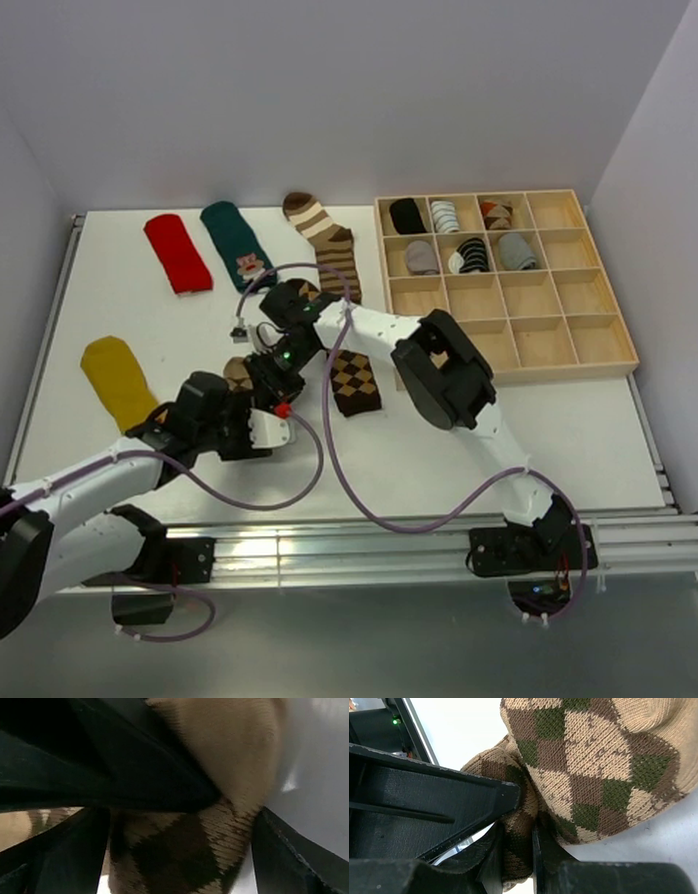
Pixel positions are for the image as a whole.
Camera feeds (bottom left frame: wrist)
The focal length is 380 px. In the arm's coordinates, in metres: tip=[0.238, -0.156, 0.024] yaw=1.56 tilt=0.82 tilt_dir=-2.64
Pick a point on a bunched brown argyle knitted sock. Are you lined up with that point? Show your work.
Bunched brown argyle knitted sock: at (225, 740)
Going straight down, the gripper lands at: (179, 812)
Offset right in the picture ~ 0.025 m
Offset up in the picture ~ 0.030 m
Picture right, in the arm's axes = (cos(yaw), sin(yaw)) = (cos(1.56), sin(1.56)) = (0.011, 1.000)
Picture up, in the arm's axes = (-sin(yaw), cos(yaw)) = (-1.000, 0.011)
Move = offset right * picture right + offset up * picture up = 0.025 * (0.011, 1.000) + 0.030 * (-1.000, 0.011) = (-0.030, 0.025) m
Goal = tip + move = (0.238, -0.156) + (-0.030, 0.025) = (0.208, -0.131) m
Length of the move = sqrt((-0.030)**2 + 0.025**2) = 0.039 m
Lined up (within 0.02 m)? 0.039 >= 0.02, so no
